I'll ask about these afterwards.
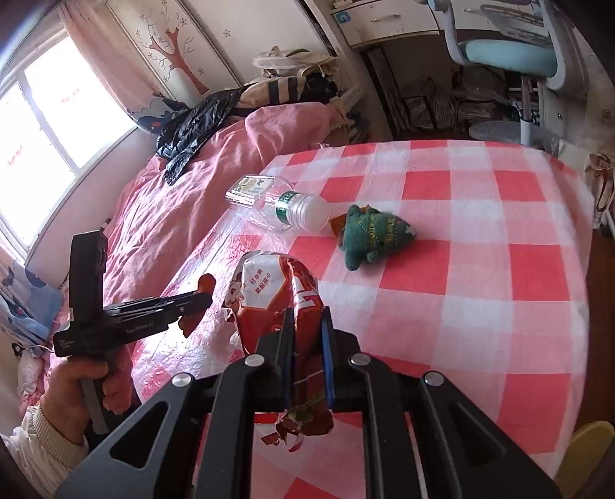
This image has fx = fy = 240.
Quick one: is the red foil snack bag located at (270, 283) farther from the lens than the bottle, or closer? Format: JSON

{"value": "closer"}

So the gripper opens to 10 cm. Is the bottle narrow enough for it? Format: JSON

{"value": true}

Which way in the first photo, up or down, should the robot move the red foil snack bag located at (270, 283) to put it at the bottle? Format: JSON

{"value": "up"}

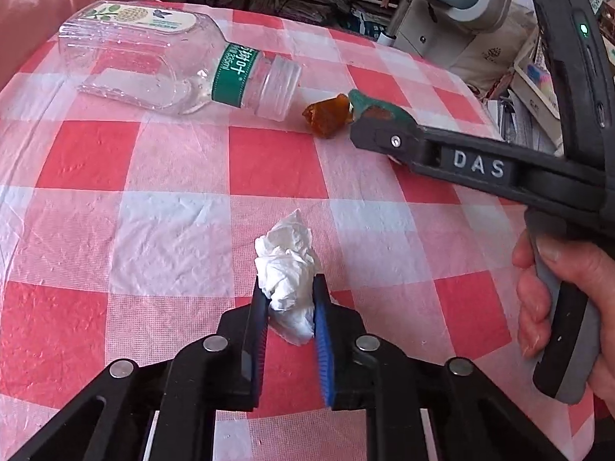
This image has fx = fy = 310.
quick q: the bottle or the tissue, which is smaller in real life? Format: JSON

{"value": "tissue"}

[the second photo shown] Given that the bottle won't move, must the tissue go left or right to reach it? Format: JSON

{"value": "left"}

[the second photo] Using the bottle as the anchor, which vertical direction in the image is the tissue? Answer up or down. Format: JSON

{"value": "down"}

